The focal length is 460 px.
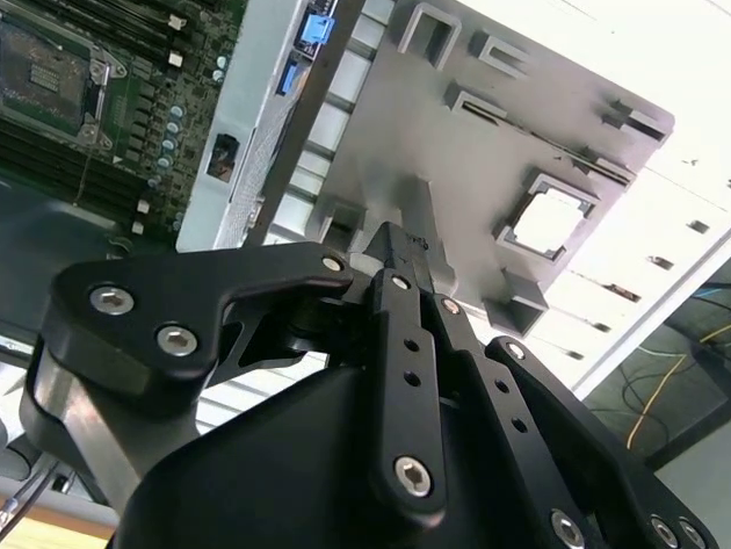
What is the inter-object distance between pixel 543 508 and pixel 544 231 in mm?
322

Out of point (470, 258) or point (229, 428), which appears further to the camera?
point (470, 258)

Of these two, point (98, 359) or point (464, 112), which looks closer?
point (98, 359)

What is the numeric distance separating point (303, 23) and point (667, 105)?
28.5 centimetres

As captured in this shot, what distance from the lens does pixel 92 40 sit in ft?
0.986

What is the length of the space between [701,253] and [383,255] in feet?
1.214

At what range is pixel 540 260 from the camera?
14.93 inches

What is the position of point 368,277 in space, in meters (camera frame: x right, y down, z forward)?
(0.001, 0.001, 0.132)

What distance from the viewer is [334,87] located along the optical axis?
33.1cm

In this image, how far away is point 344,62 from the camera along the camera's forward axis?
32.1 centimetres

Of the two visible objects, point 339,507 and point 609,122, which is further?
point 609,122

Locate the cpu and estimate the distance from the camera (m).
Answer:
[549,221], 0.357 m

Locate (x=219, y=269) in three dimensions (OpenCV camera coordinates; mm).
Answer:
(-30, -1, 94)

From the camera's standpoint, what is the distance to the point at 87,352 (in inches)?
2.69

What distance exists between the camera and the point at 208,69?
0.309 metres

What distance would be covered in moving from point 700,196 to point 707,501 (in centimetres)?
172.7

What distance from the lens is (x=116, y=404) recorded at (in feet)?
0.232

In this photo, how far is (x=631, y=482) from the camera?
9.0 centimetres
